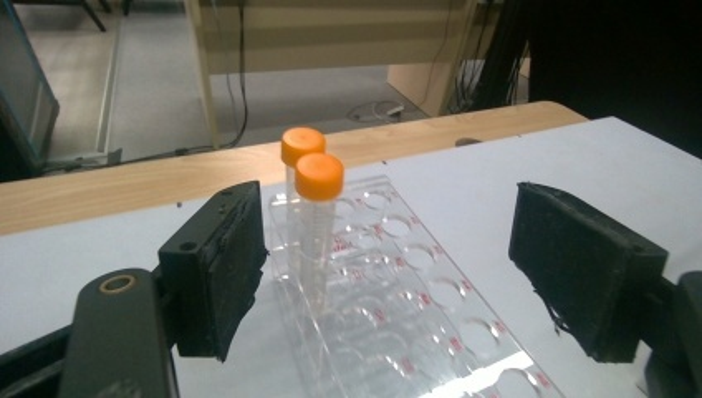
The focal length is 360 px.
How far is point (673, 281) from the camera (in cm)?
28.6
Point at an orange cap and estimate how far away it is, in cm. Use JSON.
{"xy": [320, 168], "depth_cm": 15.2}
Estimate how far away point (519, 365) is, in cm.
14.7
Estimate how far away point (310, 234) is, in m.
0.168
